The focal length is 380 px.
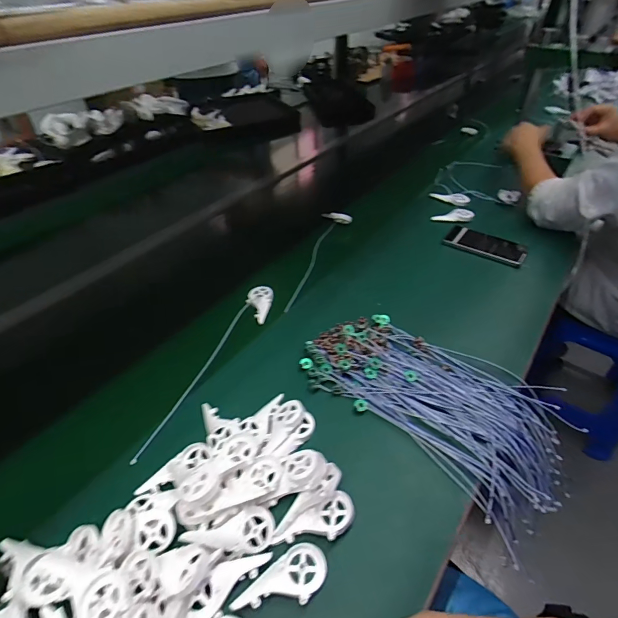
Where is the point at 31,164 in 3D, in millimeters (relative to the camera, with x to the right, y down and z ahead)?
(-811, -423, 1128)

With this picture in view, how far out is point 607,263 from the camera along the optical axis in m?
0.880

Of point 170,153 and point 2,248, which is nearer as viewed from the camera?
point 2,248

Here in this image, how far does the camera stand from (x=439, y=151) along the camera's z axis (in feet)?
4.151

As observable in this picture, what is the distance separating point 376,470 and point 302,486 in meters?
0.124

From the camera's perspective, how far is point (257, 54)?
2269mm

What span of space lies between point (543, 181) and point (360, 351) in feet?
2.017

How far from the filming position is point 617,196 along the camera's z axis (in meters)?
0.677

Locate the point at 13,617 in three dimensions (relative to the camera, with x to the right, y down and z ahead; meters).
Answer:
(-0.272, 0.284, 0.356)

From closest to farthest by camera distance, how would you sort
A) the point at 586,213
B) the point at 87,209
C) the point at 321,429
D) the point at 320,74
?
1. the point at 321,429
2. the point at 586,213
3. the point at 87,209
4. the point at 320,74

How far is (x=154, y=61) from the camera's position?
7.075 ft

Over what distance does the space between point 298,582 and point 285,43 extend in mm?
2691

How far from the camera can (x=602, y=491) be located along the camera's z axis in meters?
1.275

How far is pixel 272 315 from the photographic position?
2.341ft

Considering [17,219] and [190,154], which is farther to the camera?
[190,154]

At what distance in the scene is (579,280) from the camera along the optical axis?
0.959 meters

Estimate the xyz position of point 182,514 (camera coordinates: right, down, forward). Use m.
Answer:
(-0.137, 0.222, 0.415)

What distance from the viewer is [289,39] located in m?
2.285

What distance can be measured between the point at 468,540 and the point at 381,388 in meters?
0.783

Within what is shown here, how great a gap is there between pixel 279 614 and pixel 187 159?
1415 millimetres

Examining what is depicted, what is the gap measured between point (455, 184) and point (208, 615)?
105.7 cm

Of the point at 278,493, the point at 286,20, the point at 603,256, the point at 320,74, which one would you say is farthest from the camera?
the point at 286,20

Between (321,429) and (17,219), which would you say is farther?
(17,219)
